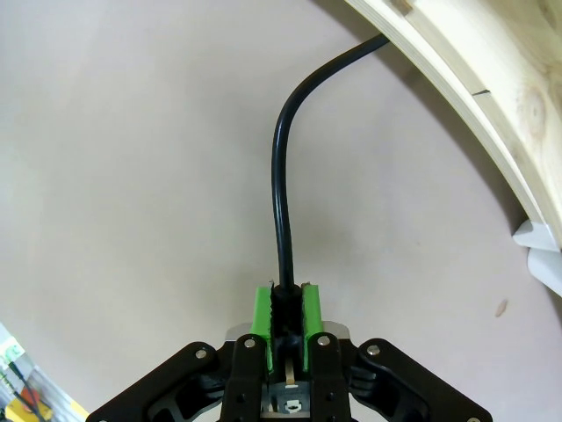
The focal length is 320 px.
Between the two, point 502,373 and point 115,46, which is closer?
point 115,46

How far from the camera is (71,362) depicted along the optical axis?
226 millimetres

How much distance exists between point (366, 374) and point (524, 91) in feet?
0.482

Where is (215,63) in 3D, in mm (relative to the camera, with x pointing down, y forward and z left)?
(-96, 180, 41)

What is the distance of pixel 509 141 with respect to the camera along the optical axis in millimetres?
124

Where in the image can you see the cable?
(283,176)

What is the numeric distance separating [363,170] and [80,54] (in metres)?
0.217

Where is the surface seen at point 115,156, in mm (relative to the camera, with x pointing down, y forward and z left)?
(-42, 191, 111)

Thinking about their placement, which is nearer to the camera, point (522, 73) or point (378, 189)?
point (522, 73)

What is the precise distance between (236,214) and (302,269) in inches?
2.17

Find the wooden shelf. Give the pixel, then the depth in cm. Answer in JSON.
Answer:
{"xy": [474, 79], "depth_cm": 11.7}

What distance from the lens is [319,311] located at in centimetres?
12.0

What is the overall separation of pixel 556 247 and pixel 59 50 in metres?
0.377

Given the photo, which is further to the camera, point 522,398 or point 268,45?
point 522,398

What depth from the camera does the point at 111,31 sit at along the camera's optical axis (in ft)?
0.571

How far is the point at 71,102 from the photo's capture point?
0.184 metres

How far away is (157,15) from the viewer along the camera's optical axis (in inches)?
6.79

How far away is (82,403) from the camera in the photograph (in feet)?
0.777

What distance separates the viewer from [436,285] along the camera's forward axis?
0.205 metres
